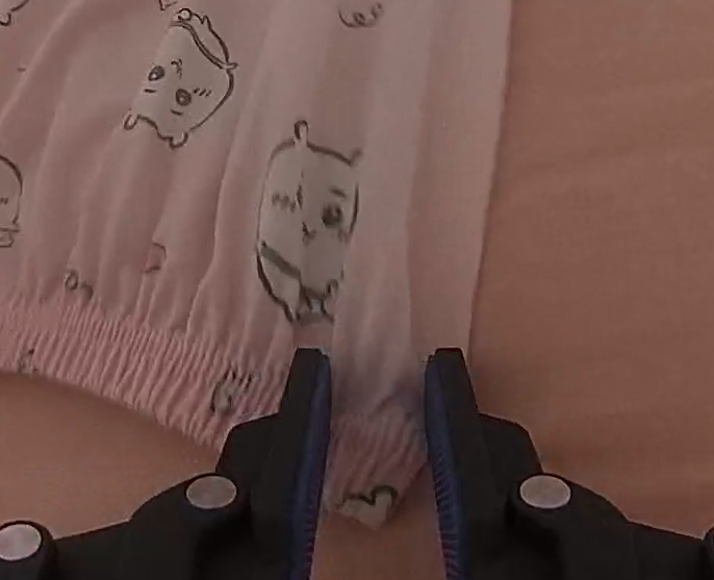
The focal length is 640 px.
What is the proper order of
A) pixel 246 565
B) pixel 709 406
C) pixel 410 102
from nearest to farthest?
pixel 246 565
pixel 709 406
pixel 410 102

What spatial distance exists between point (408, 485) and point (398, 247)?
0.176 feet

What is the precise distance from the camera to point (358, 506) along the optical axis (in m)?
0.138

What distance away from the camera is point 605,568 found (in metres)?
0.065

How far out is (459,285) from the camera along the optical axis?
0.473ft

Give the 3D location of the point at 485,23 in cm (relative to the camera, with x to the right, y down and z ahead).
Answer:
(3.4, -6.9, 15.6)

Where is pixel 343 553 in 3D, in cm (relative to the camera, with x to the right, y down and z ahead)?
(-0.3, 6.2, 14.2)

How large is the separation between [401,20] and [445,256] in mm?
64

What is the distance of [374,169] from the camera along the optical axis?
0.488 feet

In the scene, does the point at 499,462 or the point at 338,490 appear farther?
the point at 338,490

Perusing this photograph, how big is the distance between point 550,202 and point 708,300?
0.143 feet

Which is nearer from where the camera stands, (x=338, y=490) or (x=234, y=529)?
(x=234, y=529)

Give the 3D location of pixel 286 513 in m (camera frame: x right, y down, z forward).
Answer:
(-0.009, 0.030, 0.081)

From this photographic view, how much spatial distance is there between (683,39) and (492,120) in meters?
0.057

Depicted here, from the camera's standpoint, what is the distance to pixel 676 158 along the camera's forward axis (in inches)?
5.37

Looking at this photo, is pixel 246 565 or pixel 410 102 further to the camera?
pixel 410 102

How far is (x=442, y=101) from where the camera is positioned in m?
0.153

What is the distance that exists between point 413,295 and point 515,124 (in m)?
0.050

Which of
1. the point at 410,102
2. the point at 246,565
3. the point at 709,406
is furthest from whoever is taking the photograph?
the point at 410,102

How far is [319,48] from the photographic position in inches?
6.07

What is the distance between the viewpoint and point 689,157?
13.5 cm

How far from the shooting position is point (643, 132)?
0.461 ft

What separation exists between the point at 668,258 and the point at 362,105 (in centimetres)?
8.1
